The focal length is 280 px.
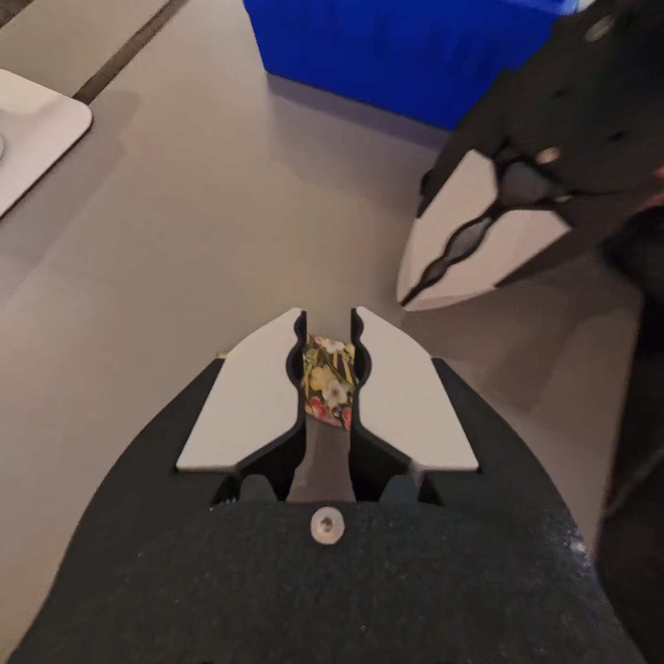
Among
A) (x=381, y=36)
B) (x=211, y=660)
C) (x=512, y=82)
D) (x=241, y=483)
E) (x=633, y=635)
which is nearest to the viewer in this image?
(x=211, y=660)

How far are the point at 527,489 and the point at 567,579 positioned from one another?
15 millimetres

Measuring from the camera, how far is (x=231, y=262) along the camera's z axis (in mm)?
251

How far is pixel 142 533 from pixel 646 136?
20.8 centimetres

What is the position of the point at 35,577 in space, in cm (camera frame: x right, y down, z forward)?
(-19.6, 16.3, 18.5)

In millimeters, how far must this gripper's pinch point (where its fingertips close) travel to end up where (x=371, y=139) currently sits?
243

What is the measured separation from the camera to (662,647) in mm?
164

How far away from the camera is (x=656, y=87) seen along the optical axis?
0.352 feet

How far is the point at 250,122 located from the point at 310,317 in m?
0.229

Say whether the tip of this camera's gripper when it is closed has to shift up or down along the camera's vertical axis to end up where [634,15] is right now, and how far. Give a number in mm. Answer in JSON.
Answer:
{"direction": "up", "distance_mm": 110}

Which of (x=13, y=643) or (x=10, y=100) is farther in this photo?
(x=10, y=100)

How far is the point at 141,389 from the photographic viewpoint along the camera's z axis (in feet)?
0.721

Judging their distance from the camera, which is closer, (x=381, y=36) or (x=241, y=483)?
(x=241, y=483)

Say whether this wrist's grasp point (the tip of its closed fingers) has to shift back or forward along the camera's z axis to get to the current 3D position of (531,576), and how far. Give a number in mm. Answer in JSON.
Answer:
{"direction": "back", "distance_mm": 100}

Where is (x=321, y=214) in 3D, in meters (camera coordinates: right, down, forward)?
(-0.010, -0.111, 0.264)

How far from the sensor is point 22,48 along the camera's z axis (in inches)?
13.00

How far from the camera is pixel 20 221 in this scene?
26.4cm

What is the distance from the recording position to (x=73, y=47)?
0.330 metres

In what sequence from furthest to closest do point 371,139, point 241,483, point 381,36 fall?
point 371,139, point 381,36, point 241,483

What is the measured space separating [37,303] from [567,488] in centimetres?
44.5

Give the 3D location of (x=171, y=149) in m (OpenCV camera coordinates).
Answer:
(-0.165, -0.188, 0.287)

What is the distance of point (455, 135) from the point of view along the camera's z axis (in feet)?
0.479

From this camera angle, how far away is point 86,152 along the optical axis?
11.27 inches

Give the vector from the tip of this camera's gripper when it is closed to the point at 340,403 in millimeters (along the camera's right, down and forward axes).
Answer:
(8, 66, 73)

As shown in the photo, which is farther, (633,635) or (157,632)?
(633,635)

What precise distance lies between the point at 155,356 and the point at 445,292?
0.739 ft

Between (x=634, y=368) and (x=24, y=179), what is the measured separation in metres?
0.577
